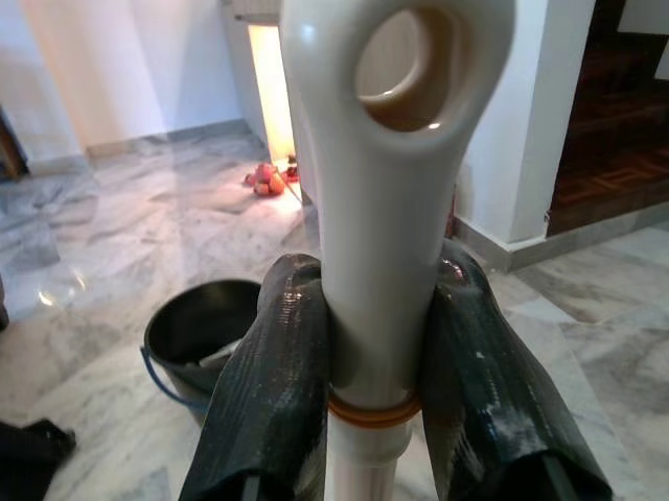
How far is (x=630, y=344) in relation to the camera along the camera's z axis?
1.075m

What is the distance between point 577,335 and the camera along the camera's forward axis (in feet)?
3.675

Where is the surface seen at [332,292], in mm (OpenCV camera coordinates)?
(0, 8, 74)

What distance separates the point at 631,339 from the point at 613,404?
0.227 meters

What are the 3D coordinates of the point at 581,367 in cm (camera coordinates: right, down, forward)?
(60.0, 29.0, 103.3)

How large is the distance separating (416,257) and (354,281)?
0.42 inches

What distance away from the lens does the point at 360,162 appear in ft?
0.197

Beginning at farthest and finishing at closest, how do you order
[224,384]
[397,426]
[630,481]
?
1. [630,481]
2. [397,426]
3. [224,384]

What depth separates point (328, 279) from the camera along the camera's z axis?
74 mm

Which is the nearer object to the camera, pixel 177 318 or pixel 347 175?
pixel 347 175

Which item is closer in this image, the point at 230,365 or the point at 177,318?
the point at 230,365

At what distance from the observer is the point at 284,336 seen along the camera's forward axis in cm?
6.3

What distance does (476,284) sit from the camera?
0.252 ft

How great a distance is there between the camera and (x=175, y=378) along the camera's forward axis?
841mm

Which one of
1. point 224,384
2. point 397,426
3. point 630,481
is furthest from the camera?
point 630,481

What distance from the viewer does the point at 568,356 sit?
3.490ft

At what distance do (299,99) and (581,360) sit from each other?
120.0cm

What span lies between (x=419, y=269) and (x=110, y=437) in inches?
46.06

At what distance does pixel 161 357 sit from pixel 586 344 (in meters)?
1.030

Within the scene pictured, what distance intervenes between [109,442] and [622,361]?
124.1 centimetres

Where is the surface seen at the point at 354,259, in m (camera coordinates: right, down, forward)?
(0.003, 0.002, 0.068)

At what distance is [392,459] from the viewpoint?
10.9 centimetres

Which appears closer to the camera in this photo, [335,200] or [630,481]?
[335,200]
